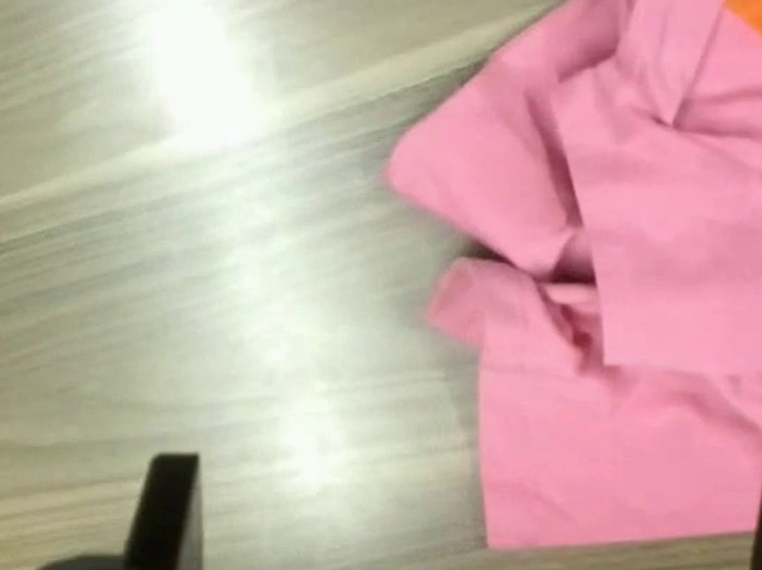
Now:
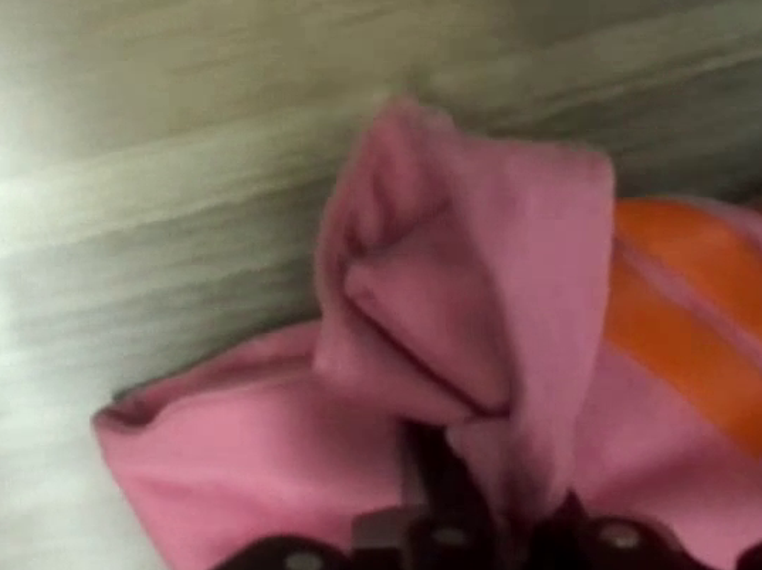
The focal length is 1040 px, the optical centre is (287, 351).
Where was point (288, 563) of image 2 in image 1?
on the gripper
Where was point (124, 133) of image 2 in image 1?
[397, 47]
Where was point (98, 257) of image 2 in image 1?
[388, 103]
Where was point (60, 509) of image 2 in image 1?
[376, 220]
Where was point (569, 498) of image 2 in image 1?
on the gripper
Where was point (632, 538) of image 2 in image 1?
on the gripper
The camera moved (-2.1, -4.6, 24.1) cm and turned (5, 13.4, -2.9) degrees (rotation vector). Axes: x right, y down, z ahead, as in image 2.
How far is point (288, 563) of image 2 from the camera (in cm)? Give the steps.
In image 1: it moves with the camera, so can't triangulate
Estimated depth ≈ 11.9 cm
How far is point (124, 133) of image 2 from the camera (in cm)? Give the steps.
In image 1: (397, 47)
Lens distortion: small
Corrected for the turn = (397, 47) rotated by (-5, -13.4, 2.9) degrees = (166, 143)
Shift in x = 166 - 124 = 42 px
Pixels from centre = 166 - 287 = -121 px
Depth = (focal length * move right - pixels from centre * move ahead) / shift = (1040 * (-2.1) - (-121) * 24.1) / 42 = (-2184 - (-2916.1)) / 42 = 732.1 / 42 = 17.4 cm
